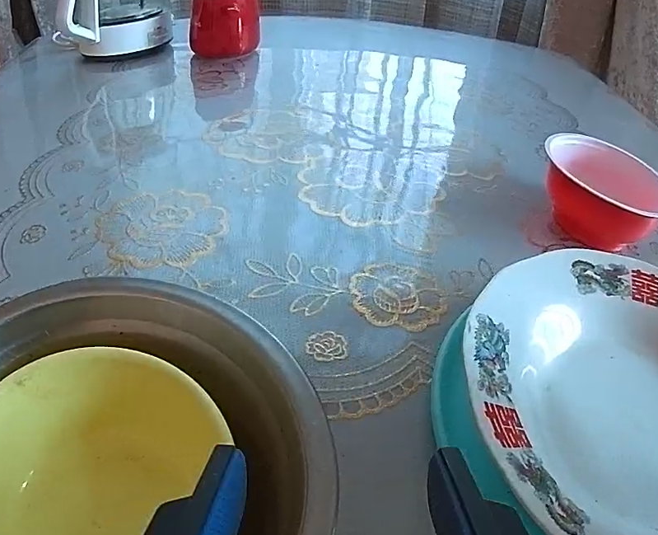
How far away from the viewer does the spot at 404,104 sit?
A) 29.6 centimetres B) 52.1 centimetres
B
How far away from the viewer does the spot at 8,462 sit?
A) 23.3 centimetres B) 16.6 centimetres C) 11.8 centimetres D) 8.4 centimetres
B
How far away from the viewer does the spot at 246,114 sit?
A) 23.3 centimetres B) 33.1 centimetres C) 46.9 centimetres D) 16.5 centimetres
C
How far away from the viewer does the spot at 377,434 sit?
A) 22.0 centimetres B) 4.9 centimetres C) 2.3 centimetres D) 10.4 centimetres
A
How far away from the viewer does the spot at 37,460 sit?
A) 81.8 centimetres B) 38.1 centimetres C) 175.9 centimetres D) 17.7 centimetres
D
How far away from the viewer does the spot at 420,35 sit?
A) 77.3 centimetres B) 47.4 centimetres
A
